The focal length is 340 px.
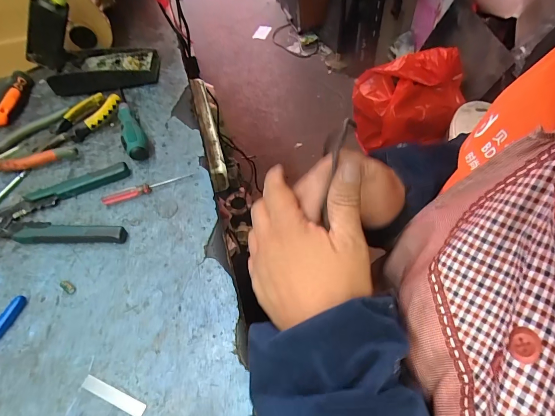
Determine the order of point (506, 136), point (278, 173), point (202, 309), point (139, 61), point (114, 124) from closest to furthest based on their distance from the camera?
point (506, 136), point (278, 173), point (202, 309), point (114, 124), point (139, 61)

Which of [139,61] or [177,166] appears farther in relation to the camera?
[139,61]

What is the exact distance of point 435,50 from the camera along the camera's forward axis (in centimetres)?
121.6

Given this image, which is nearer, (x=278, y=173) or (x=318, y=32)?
(x=278, y=173)

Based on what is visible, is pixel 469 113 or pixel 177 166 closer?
pixel 177 166

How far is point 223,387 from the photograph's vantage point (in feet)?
0.990

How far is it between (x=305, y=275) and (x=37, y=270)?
323mm

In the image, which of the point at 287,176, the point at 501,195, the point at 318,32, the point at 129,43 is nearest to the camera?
the point at 501,195

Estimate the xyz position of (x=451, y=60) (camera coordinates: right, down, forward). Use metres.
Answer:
(0.617, -0.524, 1.210)

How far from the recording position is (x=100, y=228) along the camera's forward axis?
0.387 metres

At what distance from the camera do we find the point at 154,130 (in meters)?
0.488

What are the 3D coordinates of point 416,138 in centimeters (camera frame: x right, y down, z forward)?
(51.7, -25.7, 126.7)

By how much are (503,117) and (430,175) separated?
0.091 meters

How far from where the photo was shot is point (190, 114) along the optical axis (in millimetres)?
509

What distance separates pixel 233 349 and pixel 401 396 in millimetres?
168

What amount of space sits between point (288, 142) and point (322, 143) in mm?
172

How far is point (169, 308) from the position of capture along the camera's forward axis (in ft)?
1.129

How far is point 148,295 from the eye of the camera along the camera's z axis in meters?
0.355

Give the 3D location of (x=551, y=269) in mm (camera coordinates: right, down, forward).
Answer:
(137, 31, 170)

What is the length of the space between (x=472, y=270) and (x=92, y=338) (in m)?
0.341

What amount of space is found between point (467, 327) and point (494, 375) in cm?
2.9

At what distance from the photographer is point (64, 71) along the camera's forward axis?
53.8cm

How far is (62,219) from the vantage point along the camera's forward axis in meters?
0.417
